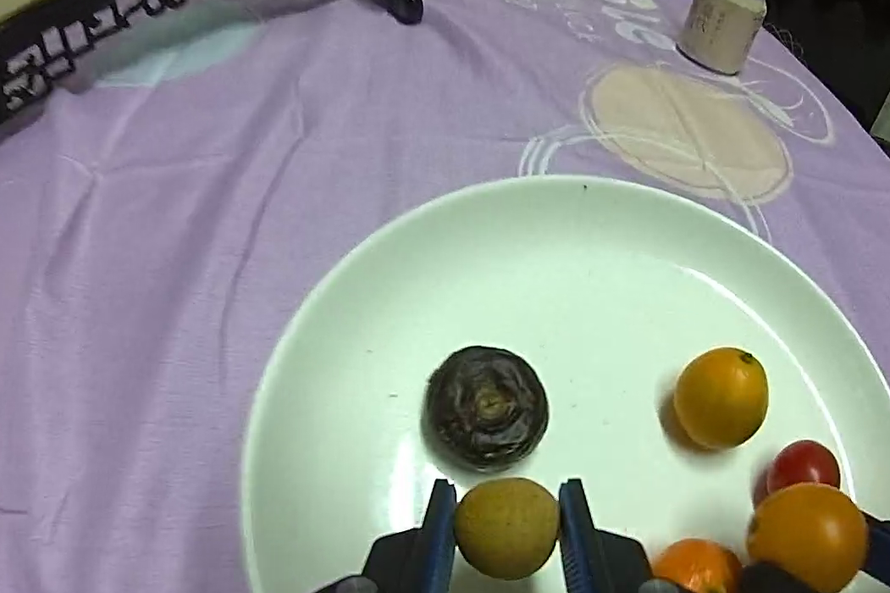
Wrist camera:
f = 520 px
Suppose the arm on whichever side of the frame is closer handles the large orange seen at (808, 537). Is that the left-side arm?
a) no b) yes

a

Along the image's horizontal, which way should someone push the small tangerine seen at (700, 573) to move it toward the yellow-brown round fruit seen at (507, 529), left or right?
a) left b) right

a

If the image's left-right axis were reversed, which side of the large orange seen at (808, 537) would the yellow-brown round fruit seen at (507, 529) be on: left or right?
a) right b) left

a

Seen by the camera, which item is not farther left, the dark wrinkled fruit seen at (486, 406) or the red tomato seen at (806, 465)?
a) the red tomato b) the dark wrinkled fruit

a

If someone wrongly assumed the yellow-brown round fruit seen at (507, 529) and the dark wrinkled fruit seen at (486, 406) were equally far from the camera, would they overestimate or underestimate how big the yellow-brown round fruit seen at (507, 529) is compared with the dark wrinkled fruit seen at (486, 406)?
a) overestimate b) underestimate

a

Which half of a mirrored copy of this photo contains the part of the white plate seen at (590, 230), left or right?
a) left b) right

a

